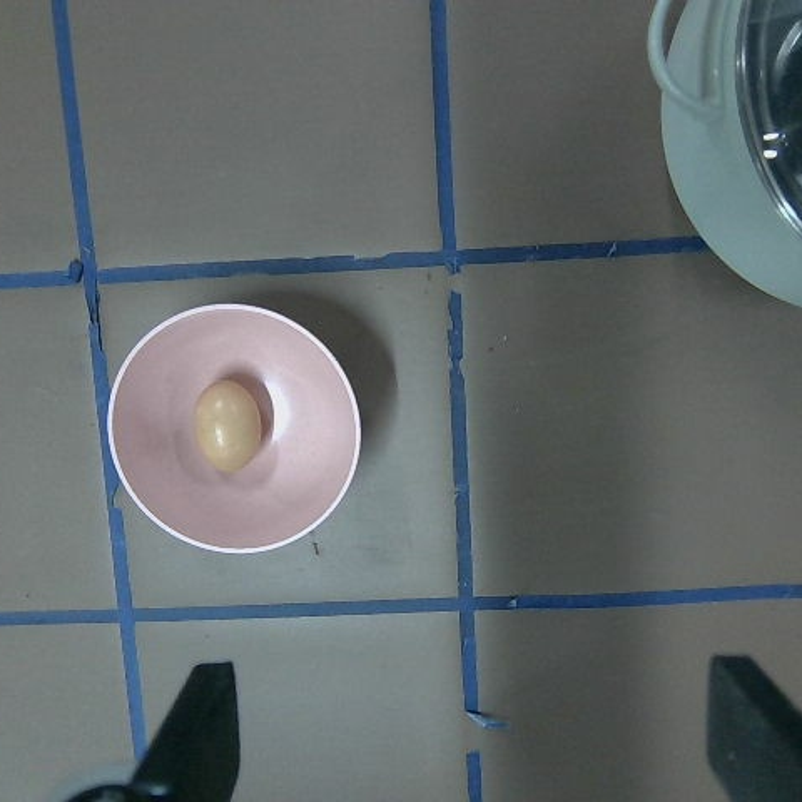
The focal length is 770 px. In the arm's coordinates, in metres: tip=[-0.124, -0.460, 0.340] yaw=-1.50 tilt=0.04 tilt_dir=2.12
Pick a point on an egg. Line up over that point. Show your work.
Egg: pixel (226, 410)
Where the gripper would land: (447, 420)
Gap right in the picture: about -0.137 m
Gap up in the picture: about 0.014 m
Picture right, in the arm's axes = (cos(yaw), sin(yaw)) = (cos(-1.50), sin(-1.50)) = (0.071, -0.997)
Picture up, in the arm's axes = (-sin(yaw), cos(yaw)) = (0.997, 0.071)
Move = gap right * picture right + gap up * picture up = -0.137 * (0.071, -0.997) + 0.014 * (0.997, 0.071) = (0.004, 0.138) m
New position = tip + move = (-0.124, -0.460) + (0.004, 0.138) = (-0.120, -0.322) m
Distance to move = sqrt(0.004^2 + 0.138^2) = 0.138 m
Lined up before the move (within 0.02 m)? 0.138 >= 0.02, so no
